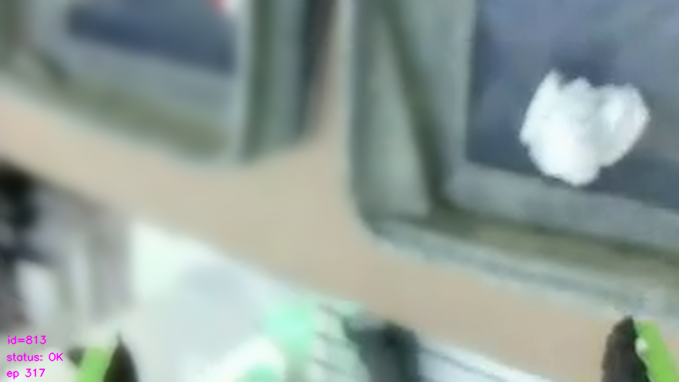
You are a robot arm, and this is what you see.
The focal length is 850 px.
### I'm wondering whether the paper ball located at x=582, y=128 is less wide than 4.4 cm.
no

